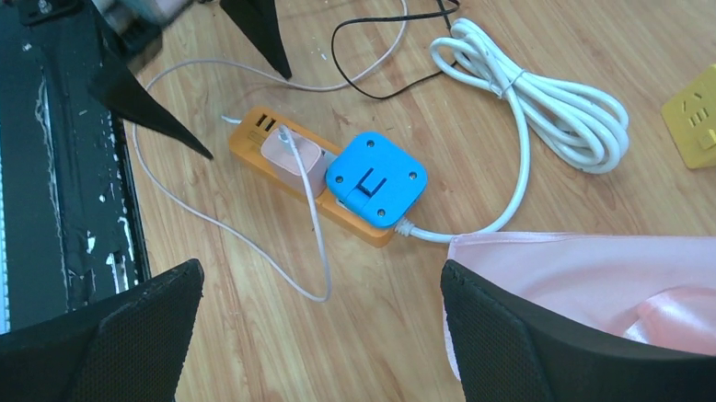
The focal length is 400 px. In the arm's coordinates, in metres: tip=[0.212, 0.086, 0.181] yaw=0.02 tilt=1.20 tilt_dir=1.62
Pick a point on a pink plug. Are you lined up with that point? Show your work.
Pink plug: at (275, 149)
Where the gripper would land, going straight down: (347, 315)
Error right in the image ≈ -0.045 m
Error up in the image ≈ 0.108 m
Image right, in the arm's axes = (cos(yaw), sin(yaw)) = (cos(0.02), sin(0.02)) = (1.000, 0.020)
Image up, in the arm's axes = (-sin(yaw), cos(yaw)) = (-0.020, 1.000)
Move = error right × image right + error up × image up = -0.045 × (1.000, 0.020) + 0.108 × (-0.020, 1.000) = (-0.047, 0.107) m
Target = tip + move = (0.212, 0.086) + (-0.047, 0.107) = (0.165, 0.193) m
Length of the move = √((-0.047)² + 0.107²) = 0.117 m
Lined up (within 0.02 m)? 0.117 ≥ 0.02, so no
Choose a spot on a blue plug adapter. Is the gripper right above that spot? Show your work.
Blue plug adapter: at (375, 177)
Where the gripper would land, going straight down: (347, 315)
Error right in the image ≈ 0.026 m
Error up in the image ≈ 0.094 m
Image right, in the arm's axes = (cos(yaw), sin(yaw)) = (cos(0.02), sin(0.02)) = (1.000, 0.020)
Image up, in the arm's axes = (-sin(yaw), cos(yaw)) = (-0.020, 1.000)
Move = error right × image right + error up × image up = 0.026 × (1.000, 0.020) + 0.094 × (-0.020, 1.000) = (0.024, 0.095) m
Target = tip + move = (0.212, 0.086) + (0.024, 0.095) = (0.236, 0.181) m
Length of the move = √(0.024² + 0.095²) = 0.098 m
Lined up (within 0.02 m)? 0.098 ≥ 0.02, so no
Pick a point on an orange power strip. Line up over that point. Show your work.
Orange power strip: at (262, 120)
Where the gripper would land, going straight down: (347, 315)
Error right in the image ≈ -0.069 m
Error up in the image ≈ 0.161 m
Image right, in the arm's axes = (cos(yaw), sin(yaw)) = (cos(0.02), sin(0.02)) = (1.000, 0.020)
Image up, in the arm's axes = (-sin(yaw), cos(yaw)) = (-0.020, 1.000)
Move = error right × image right + error up × image up = -0.069 × (1.000, 0.020) + 0.161 × (-0.020, 1.000) = (-0.072, 0.160) m
Target = tip + move = (0.212, 0.086) + (-0.072, 0.160) = (0.140, 0.246) m
Length of the move = √((-0.072)² + 0.160²) = 0.175 m
Already lined up (within 0.02 m)? 0.175 ≥ 0.02, so no
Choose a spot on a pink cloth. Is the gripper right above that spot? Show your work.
Pink cloth: at (639, 285)
Where the gripper would land, going straight down: (347, 315)
Error right in the image ≈ 0.216 m
Error up in the image ≈ 0.018 m
Image right, in the arm's axes = (cos(yaw), sin(yaw)) = (cos(0.02), sin(0.02)) = (1.000, 0.020)
Image up, in the arm's axes = (-sin(yaw), cos(yaw)) = (-0.020, 1.000)
Move = error right × image right + error up × image up = 0.216 × (1.000, 0.020) + 0.018 × (-0.020, 1.000) = (0.216, 0.022) m
Target = tip + move = (0.212, 0.086) + (0.216, 0.022) = (0.428, 0.108) m
Length of the move = √(0.216² + 0.022²) = 0.217 m
Lined up (within 0.02 m)? 0.217 ≥ 0.02, so no
